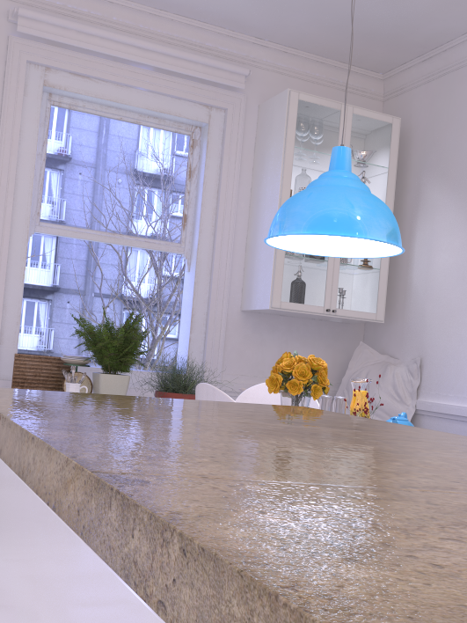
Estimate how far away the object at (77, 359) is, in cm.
407.0
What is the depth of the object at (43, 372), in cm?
408.8
